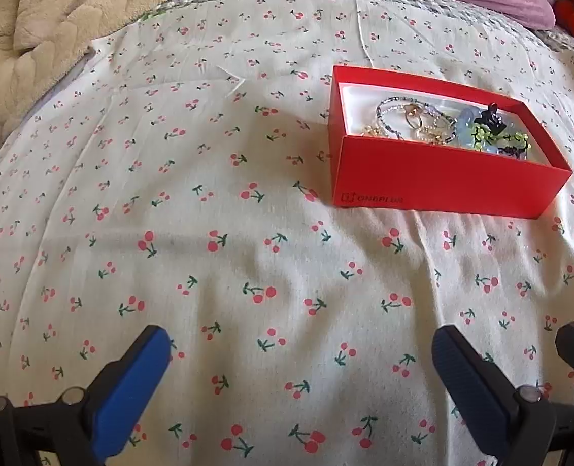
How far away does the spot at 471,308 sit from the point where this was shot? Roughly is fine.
Roughly 16 cm
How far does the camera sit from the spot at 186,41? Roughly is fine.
Roughly 34 cm
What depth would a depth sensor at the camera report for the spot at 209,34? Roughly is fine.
Roughly 34 cm
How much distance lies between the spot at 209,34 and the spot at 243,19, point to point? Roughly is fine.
Roughly 5 cm
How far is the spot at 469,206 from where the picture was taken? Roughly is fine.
Roughly 19 cm
